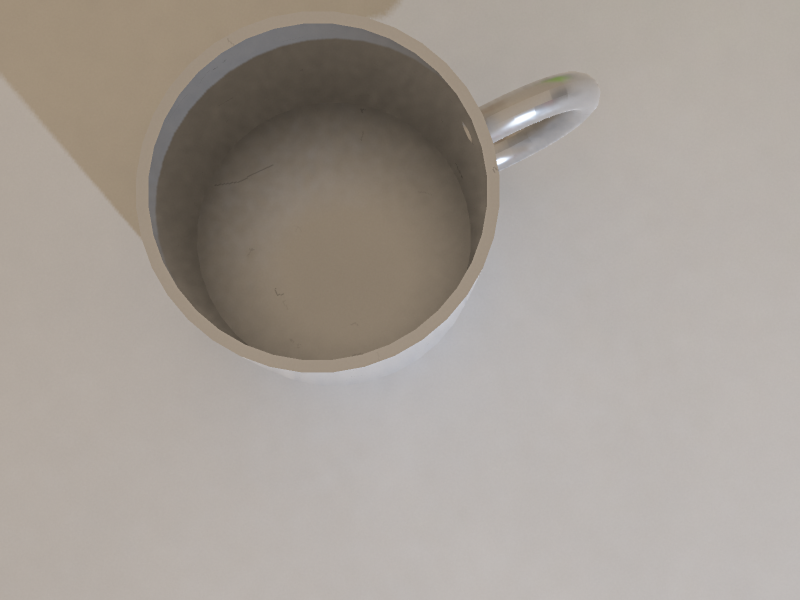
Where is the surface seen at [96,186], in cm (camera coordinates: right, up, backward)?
(-9.2, 3.4, -57.9)

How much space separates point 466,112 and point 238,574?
0.579ft

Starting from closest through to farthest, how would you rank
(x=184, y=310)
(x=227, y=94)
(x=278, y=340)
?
(x=184, y=310) < (x=227, y=94) < (x=278, y=340)

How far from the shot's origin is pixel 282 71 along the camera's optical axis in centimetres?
51.9

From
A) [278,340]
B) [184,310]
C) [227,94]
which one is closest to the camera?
[184,310]

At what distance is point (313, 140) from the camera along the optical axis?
1.890ft

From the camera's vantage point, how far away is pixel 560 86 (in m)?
0.485

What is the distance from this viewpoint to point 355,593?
570 mm

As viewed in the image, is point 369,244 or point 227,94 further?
point 369,244

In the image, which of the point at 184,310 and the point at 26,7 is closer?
the point at 184,310

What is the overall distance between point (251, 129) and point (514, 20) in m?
0.086

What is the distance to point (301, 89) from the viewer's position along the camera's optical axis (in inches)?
21.66

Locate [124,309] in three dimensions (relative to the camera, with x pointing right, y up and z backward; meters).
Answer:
(-0.083, -0.003, -0.577)

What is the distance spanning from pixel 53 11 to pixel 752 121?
215 mm

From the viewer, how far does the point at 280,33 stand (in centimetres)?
47.3

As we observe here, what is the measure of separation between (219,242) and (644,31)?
0.144 m

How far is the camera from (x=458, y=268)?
573mm

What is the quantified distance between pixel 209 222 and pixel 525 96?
5.19 inches

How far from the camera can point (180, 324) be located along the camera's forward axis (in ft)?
1.891

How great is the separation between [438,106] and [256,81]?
0.166ft

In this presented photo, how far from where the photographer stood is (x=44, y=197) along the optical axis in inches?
22.80

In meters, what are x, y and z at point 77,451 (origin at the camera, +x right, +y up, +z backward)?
(-0.096, -0.045, -0.574)
